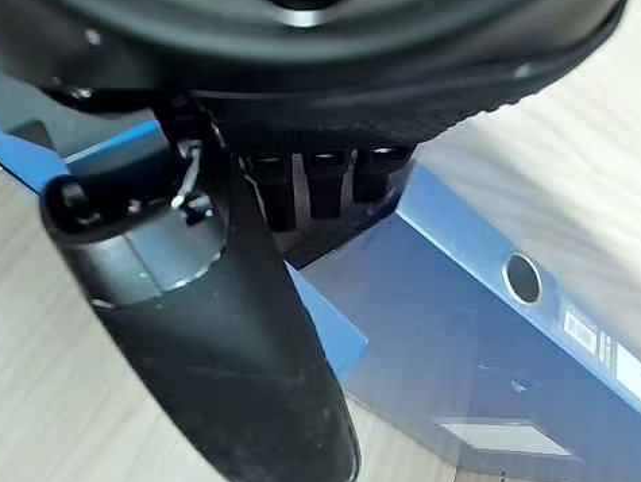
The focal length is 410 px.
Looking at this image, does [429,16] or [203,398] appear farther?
[203,398]

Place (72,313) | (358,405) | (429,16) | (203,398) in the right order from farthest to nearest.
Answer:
(358,405) > (72,313) > (203,398) > (429,16)

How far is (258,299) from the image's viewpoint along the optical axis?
0.07 meters

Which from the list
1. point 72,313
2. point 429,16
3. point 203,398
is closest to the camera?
point 429,16

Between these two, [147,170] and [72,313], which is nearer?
[147,170]

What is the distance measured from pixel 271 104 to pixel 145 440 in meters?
0.28

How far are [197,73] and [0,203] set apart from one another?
260mm

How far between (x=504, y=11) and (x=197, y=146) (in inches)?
1.65

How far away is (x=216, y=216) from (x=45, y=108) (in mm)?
28

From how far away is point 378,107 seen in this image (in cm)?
6.3

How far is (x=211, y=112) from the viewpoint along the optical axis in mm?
63

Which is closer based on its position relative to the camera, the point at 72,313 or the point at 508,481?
the point at 72,313

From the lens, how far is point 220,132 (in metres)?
0.07

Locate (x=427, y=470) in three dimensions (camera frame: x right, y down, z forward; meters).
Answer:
(0.108, 0.235, 0.416)

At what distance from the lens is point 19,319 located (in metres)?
0.23

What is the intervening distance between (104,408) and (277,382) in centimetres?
23.4

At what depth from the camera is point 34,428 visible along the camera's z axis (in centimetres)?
22.4

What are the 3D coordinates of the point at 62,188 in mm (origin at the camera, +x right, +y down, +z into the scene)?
(-40, -8, 60)

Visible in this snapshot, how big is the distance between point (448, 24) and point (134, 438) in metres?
0.29

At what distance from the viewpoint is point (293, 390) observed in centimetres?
7.7

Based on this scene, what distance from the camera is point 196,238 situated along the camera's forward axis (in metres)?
0.06

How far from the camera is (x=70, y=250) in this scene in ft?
0.18

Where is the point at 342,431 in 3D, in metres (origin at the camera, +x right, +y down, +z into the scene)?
(0.005, 0.044, 0.092)
